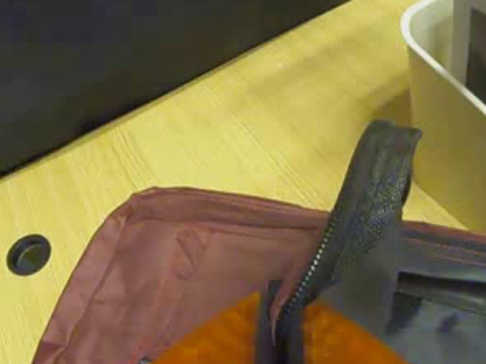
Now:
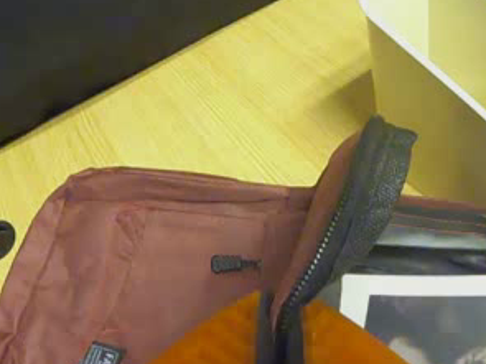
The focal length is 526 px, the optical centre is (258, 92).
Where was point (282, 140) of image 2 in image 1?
[317, 161]
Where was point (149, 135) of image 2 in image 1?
[184, 153]
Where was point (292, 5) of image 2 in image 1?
[326, 24]
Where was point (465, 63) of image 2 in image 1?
out of view
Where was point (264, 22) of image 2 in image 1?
[298, 41]
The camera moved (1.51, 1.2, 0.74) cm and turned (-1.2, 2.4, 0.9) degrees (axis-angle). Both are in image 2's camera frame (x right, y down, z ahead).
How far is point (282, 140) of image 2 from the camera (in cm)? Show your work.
Same point in image 1: (317, 161)
Lens distortion: too large to triangulate
Depth by eye ≈ 54.0 cm
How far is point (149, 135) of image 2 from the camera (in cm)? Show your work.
Same point in image 1: (184, 153)
Lens distortion: too large to triangulate
Depth by eye ≈ 56.9 cm
